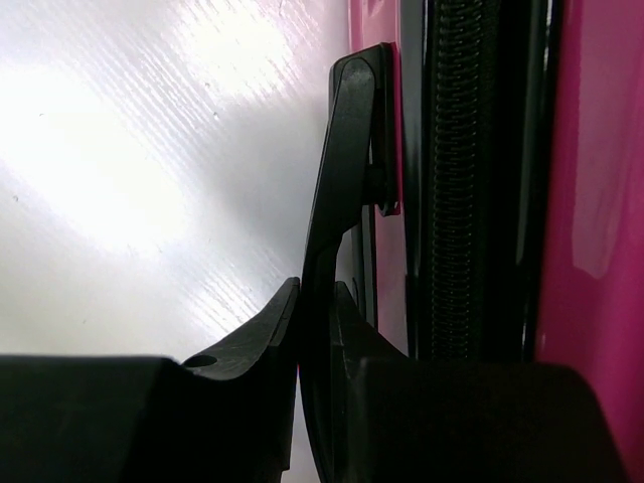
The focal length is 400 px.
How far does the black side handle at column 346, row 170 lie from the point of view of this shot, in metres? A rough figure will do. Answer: 0.12 metres
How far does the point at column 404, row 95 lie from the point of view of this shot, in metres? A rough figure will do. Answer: 0.11 metres
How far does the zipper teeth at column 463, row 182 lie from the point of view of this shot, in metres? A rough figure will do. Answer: 0.10 metres
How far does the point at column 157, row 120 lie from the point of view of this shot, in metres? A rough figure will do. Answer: 0.17 metres
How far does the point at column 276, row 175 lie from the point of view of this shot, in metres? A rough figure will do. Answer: 0.18 metres
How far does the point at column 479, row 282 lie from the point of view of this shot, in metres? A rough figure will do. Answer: 0.11 metres
